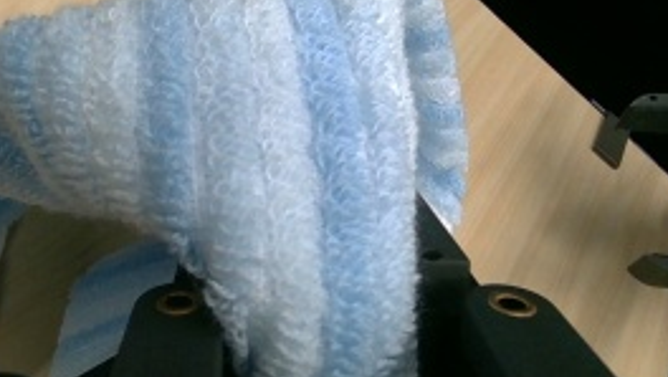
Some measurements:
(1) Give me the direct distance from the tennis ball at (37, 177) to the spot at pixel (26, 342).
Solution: no tennis ball in this image
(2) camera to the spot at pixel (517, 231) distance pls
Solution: 0.318 m
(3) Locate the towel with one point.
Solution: (259, 168)
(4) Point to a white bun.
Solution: not in the image
